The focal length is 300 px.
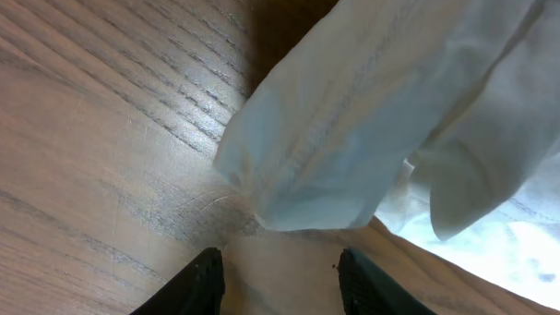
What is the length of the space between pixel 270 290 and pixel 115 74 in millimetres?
125

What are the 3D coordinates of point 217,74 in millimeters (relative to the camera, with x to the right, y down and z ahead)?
(-23, -30, 109)

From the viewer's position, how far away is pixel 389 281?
0.07 meters

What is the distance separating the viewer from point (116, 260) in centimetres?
15.0

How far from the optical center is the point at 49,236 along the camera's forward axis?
14.3 centimetres

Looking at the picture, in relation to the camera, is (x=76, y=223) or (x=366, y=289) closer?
(x=366, y=289)

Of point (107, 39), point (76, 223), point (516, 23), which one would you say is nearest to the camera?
point (516, 23)

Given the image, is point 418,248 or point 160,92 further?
point 418,248

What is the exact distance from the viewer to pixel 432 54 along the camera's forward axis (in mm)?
62

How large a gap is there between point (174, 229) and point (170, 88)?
0.220 ft

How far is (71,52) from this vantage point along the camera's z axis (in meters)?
0.10

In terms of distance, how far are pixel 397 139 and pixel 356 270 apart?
3.5cm

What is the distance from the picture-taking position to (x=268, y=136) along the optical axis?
0.282 ft

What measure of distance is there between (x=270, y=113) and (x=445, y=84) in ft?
0.14

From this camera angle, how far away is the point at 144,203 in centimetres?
13.4

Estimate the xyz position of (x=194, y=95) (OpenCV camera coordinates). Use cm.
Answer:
(-3.2, -2.3, 11.2)

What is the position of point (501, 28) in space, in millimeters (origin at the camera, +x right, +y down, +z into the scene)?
(46, -27, 61)

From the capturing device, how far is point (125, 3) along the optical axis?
0.10 m

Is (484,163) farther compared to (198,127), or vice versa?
(198,127)

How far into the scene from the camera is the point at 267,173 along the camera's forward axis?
86mm

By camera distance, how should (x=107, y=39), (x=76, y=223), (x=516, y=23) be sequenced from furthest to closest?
(x=76, y=223) > (x=107, y=39) > (x=516, y=23)

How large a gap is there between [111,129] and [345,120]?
3.73 inches
